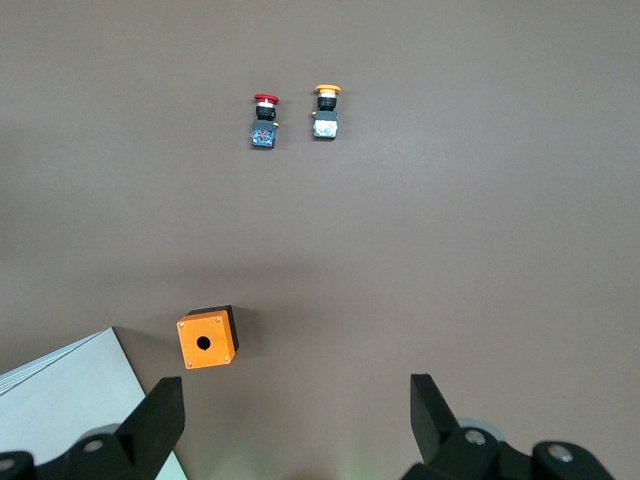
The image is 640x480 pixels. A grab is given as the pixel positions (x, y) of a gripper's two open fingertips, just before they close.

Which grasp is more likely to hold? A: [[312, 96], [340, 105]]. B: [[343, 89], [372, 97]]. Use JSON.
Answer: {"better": "A", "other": "misses"}

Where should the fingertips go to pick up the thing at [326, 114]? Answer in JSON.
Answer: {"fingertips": [[309, 113], [343, 115]]}

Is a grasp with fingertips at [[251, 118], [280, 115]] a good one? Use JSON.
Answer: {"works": true}

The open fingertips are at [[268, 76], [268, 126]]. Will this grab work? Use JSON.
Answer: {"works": false, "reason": "finger_hits_object"}

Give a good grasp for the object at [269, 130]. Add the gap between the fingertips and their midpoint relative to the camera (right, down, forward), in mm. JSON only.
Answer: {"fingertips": [[249, 121], [285, 125]], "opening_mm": 56, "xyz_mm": [-87, -186, 610]}

